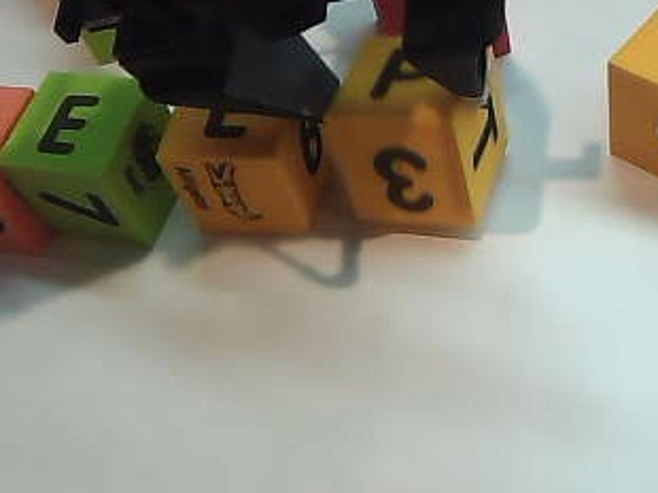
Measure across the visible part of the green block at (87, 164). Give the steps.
Actual size ≈ 6.8 cm
Opposite edges: (78, 235), (100, 75)
Apparent size = √((100 - 78)² + (235 - 75)²) = 162 px
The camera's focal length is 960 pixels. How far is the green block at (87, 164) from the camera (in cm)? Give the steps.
Depth = focal length · actual size / apparent size = 960 · 6.8 / 162 = 40.3 cm
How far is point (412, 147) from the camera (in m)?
0.339
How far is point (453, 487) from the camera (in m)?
0.325
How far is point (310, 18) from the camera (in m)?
0.282
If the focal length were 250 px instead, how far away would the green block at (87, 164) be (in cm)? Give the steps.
Depth = focal length · actual size / apparent size = 250 · 6.8 / 162 = 10.5 cm
